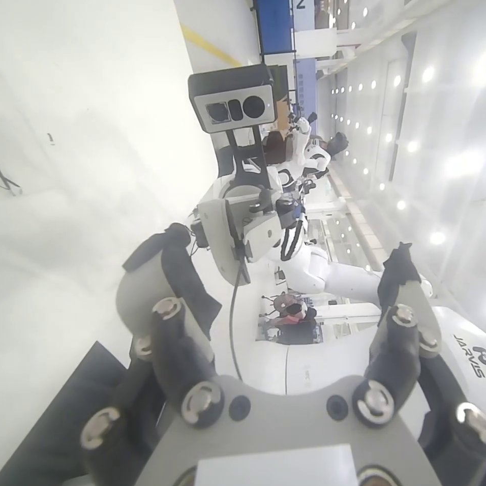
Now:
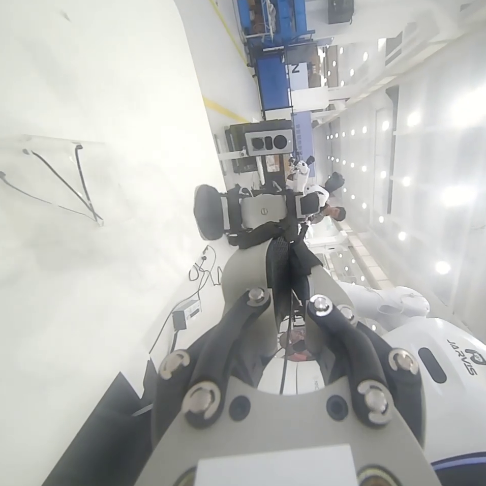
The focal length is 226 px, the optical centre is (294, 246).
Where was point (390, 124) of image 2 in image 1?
[402, 79]
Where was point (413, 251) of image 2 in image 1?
[410, 222]
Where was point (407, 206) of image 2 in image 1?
[410, 174]
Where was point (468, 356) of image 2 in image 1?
[476, 355]
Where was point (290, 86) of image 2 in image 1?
[293, 25]
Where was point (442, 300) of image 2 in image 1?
[432, 270]
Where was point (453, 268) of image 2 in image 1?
[447, 239]
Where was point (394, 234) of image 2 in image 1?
[393, 202]
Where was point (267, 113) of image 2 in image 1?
[266, 57]
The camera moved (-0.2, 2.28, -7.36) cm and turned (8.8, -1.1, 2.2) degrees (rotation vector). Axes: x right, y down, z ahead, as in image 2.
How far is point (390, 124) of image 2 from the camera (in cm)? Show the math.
In image 1: (402, 79)
Lens distortion: small
Without the rotation = (402, 79) rotated by (-8.8, 1.1, -2.2) degrees = (392, 123)
Disparity in x = 392 - 390 = 2 px, too small to triangulate
Depth by eye ~ 576.5 cm
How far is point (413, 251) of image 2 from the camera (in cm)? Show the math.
In image 1: (410, 222)
Lens distortion: small
Without the rotation = (410, 222) rotated by (-8.8, 1.1, -2.2) degrees = (414, 252)
Disparity in x = 414 - 413 = 1 px, too small to triangulate
Depth by eye ~ 539.1 cm
